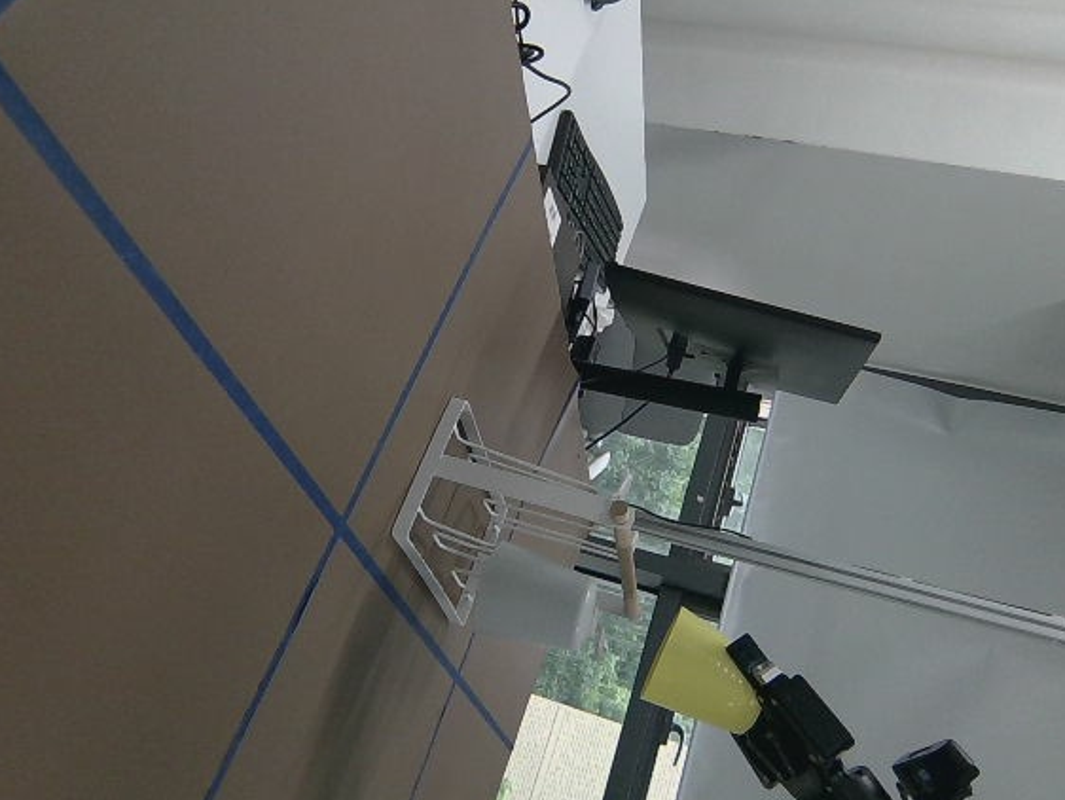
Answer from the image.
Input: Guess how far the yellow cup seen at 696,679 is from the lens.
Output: 69.7 centimeters
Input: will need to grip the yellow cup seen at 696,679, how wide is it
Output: 8.4 centimeters
